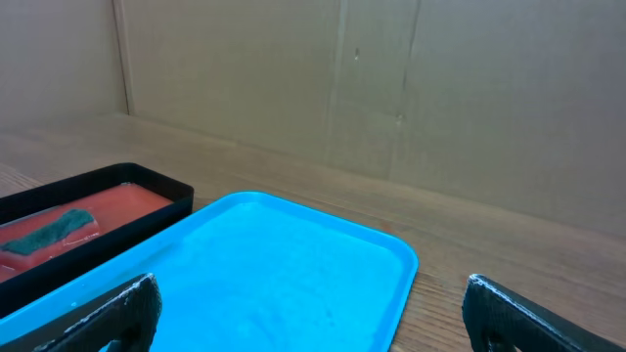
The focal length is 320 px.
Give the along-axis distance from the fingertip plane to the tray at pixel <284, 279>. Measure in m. 0.202 m in the pointing direction.
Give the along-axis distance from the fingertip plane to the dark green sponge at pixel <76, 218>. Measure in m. 0.263 m in the pointing direction.
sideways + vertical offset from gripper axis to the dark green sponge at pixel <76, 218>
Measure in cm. The gripper should go 29.5 cm to the left and 14.3 cm down.
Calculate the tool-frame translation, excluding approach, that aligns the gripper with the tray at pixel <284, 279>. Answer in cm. The alignment correction needed for the tray at pixel <284, 279> in the gripper's frame is 3.0 cm to the left and 18.2 cm down.
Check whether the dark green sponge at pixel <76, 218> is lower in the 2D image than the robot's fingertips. No.
